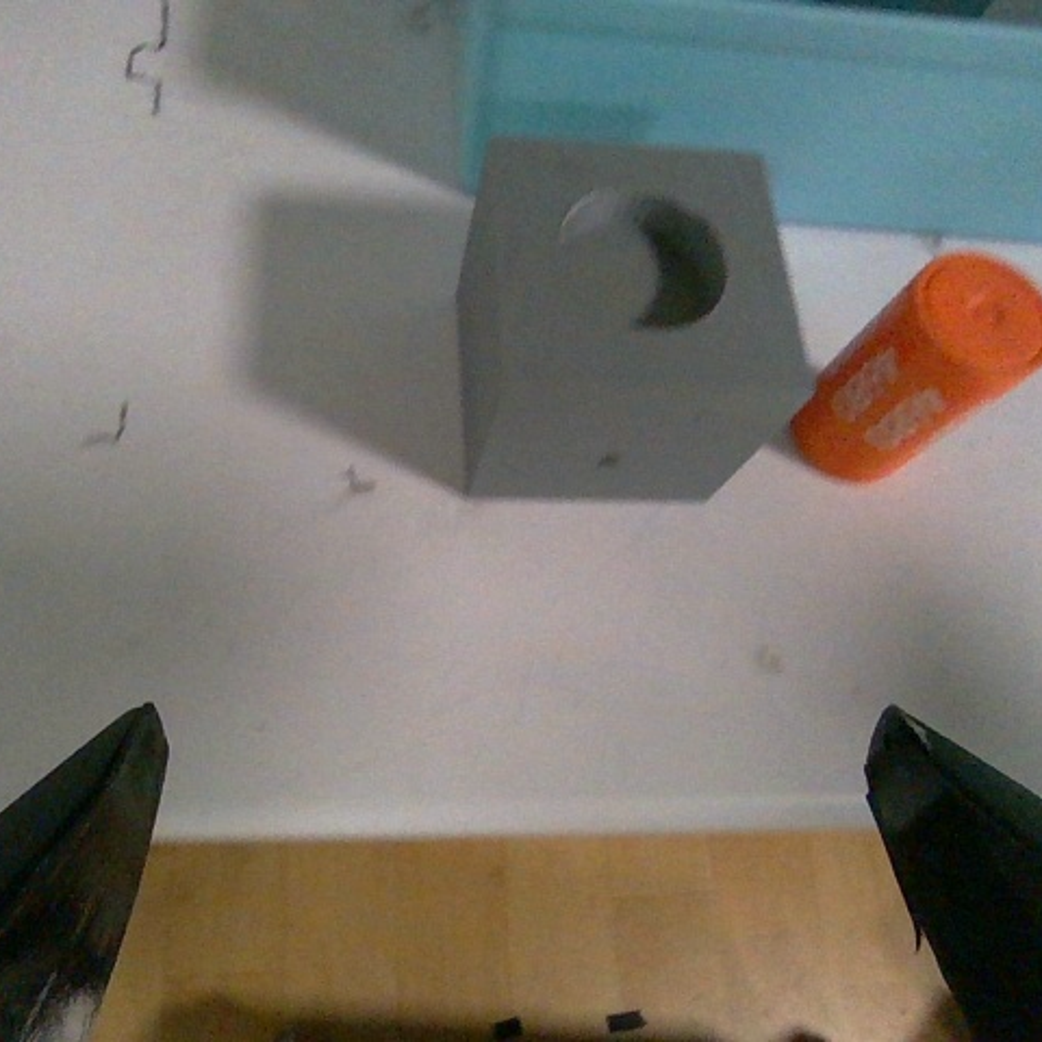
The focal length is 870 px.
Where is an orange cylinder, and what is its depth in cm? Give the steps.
Position in the image: (969, 326)
Endpoints: (871, 322), (965, 416)
Size in pixels = sqrt((965 - 871)^2 + (416 - 322)^2) = 133 px
Physical size: about 4.1 cm
Distance from the camera = focal length * physical size / size in pixels = 870 * 4.1 / 133 = 26.8 cm
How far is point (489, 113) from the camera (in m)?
0.304
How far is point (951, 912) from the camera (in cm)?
8.6
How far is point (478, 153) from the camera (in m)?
0.322
